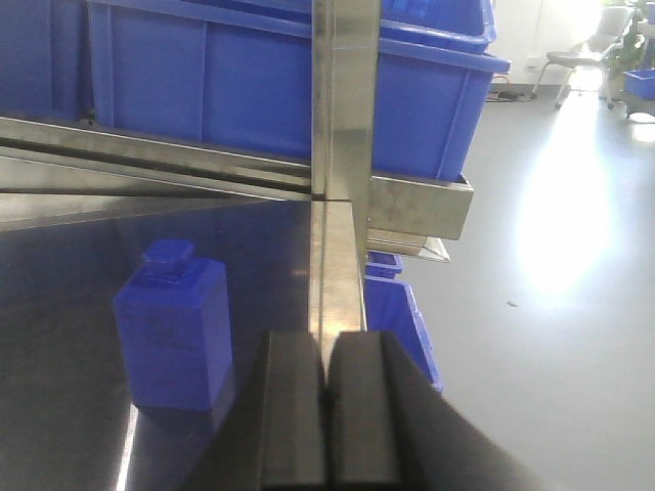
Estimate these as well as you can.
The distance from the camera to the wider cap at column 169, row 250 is 266 millimetres.
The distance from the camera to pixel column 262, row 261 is 428 millimetres.
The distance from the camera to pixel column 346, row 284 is 393 millimetres.
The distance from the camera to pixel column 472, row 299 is 1794 millimetres.
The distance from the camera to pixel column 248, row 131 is 595 millimetres.
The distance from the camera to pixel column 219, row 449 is 77 millimetres.
